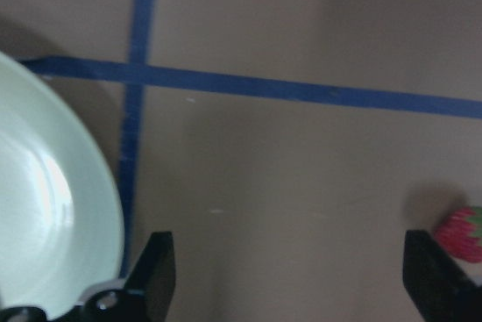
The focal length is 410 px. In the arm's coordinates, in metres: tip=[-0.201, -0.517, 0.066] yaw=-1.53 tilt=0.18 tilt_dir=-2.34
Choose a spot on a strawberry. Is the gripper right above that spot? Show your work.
Strawberry: pixel (471, 233)
Spot straight below the gripper: (267, 177)
Gap right in the image ≈ 0.119 m
Gap up in the image ≈ -0.042 m
Image right, in the arm's axes = (cos(yaw), sin(yaw)) = (cos(-1.53), sin(-1.53)) = (0.041, -0.999)
Image up, in the arm's axes = (-sin(yaw), cos(yaw)) = (0.999, 0.041)
Move = gap right × image right + gap up × image up = 0.119 × (0.041, -0.999) + (-0.042) × (0.999, 0.041) = (-0.037, -0.121) m
New position = tip + move = (-0.201, -0.517) + (-0.037, -0.121) = (-0.238, -0.638) m
Distance to move = √((-0.037)² + (-0.121)²) = 0.127 m
Lined up (within 0.02 m)? 0.127 ≥ 0.02, so no
